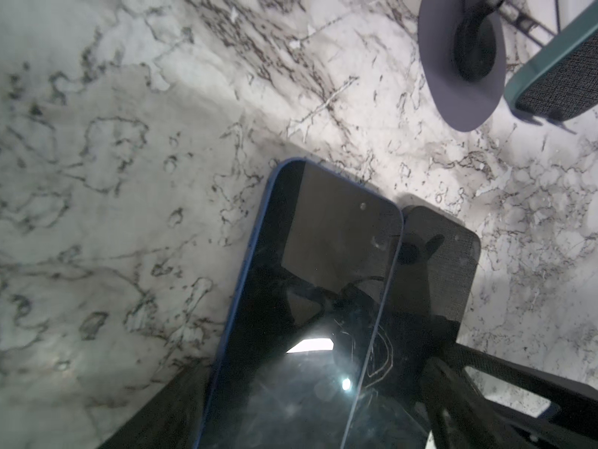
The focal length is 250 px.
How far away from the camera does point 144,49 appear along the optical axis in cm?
8.4

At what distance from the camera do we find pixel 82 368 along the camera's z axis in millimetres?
83

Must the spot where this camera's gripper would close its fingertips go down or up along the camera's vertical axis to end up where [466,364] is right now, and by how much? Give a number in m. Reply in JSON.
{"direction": "down", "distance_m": 0.029}

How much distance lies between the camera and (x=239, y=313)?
0.092 metres

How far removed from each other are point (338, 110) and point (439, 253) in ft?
0.300

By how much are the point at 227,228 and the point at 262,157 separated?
0.030 m

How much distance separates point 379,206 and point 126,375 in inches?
4.52

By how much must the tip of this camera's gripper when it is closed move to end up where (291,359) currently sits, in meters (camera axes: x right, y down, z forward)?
(-0.007, 0.000, 0.011)

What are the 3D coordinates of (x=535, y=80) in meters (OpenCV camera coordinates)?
(0.089, -0.051, 0.090)

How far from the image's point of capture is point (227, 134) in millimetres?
96

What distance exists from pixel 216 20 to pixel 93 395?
12.6 cm

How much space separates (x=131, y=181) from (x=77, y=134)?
1.8 centimetres

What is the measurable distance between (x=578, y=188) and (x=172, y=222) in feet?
1.172

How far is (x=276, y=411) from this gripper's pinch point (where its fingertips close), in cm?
2.6

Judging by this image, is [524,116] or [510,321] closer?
[524,116]

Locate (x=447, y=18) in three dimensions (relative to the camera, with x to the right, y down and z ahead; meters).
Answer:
(0.083, -0.107, 0.138)

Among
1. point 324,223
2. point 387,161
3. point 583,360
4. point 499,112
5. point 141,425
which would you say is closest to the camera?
point 141,425

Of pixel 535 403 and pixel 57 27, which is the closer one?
pixel 57 27

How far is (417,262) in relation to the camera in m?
0.131

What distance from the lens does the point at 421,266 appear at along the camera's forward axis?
0.434 feet

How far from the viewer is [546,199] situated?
0.209 metres

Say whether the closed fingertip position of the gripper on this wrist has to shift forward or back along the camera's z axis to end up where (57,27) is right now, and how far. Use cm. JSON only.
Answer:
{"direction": "back", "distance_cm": 1.7}

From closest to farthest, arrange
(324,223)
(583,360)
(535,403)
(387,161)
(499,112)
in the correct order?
(324,223) → (387,161) → (499,112) → (535,403) → (583,360)

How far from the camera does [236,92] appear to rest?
9.6 cm

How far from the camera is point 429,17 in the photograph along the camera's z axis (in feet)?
0.436

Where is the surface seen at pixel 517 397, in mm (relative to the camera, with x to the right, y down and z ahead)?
(200, 149, 215)

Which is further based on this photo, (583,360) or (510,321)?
(583,360)
